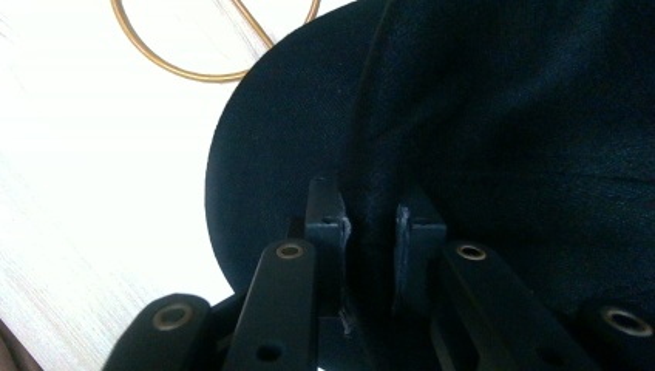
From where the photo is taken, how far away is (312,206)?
8.7 cm

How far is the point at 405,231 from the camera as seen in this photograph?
0.079 metres

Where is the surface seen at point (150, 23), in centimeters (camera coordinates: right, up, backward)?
(-13.5, 12.3, -25.5)

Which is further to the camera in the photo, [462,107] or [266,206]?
[266,206]

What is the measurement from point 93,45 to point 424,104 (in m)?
0.273

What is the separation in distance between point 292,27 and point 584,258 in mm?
238

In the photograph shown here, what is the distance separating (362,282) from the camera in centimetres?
8.9

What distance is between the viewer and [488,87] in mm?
110

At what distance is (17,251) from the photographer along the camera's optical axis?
253 millimetres

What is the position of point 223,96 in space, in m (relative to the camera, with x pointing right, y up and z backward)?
(-0.080, 0.068, -0.258)

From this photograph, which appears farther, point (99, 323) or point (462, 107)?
point (99, 323)

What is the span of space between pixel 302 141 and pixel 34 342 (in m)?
0.281

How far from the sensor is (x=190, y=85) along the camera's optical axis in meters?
0.257

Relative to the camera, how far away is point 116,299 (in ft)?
0.838

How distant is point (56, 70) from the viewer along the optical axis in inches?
9.97

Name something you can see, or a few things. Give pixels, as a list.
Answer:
- gold ring [178, 62]

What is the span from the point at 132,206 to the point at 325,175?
7.99 inches
